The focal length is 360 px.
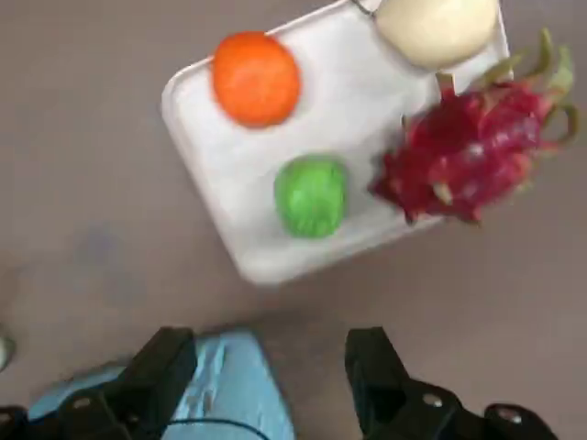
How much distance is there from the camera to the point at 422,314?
398 millimetres

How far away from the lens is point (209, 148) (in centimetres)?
33.7

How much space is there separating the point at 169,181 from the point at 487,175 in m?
0.28

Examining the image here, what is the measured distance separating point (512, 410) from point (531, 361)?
425 mm

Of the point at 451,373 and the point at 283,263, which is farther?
the point at 451,373

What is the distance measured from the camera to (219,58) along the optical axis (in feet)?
0.86

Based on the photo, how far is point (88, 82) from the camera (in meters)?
0.32

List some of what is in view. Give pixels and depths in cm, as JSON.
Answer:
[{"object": "orange", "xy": [255, 79], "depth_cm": 25.8}, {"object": "white tray", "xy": [211, 147], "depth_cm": 33.7}, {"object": "green apple", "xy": [311, 195], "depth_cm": 28.6}]

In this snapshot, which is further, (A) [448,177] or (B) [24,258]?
(B) [24,258]

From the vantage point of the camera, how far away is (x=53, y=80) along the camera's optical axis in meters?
0.32

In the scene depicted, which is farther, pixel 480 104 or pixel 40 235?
pixel 40 235

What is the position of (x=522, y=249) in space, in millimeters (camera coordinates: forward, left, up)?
(381, -245, -28)

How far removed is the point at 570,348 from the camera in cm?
42.0

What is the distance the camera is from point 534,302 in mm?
400

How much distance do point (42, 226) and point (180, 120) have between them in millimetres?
179

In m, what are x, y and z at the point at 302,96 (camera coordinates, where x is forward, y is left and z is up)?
(0.328, -0.005, 0.118)

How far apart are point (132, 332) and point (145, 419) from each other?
33.4 centimetres

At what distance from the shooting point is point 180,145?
336mm
